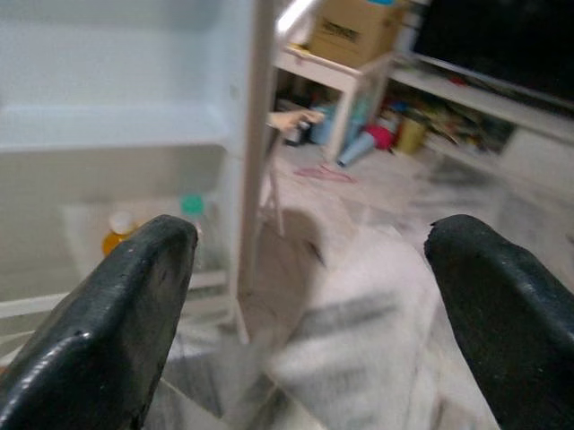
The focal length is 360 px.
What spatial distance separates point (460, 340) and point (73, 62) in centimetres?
41.8

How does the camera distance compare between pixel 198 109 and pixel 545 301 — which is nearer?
pixel 545 301

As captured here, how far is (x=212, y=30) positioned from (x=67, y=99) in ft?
0.556

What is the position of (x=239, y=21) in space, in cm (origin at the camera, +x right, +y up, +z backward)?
(-4.1, 16.9, -32.2)

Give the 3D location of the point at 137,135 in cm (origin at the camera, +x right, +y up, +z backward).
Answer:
(-15.6, 8.1, -38.5)

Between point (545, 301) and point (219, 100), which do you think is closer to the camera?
point (545, 301)

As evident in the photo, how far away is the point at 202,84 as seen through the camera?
0.413 meters

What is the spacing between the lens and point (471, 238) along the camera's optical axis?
8.3 cm

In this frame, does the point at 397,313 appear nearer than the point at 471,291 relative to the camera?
No

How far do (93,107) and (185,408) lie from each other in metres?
0.647

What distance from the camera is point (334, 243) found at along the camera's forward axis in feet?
3.932

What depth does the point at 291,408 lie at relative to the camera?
80.1cm

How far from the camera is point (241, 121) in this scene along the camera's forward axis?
376mm

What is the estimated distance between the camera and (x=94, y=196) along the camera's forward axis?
0.462 meters

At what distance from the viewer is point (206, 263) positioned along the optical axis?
1.762ft

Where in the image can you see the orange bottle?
[116,235]

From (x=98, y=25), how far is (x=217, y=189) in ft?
0.726

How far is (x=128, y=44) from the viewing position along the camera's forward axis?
37.1 centimetres
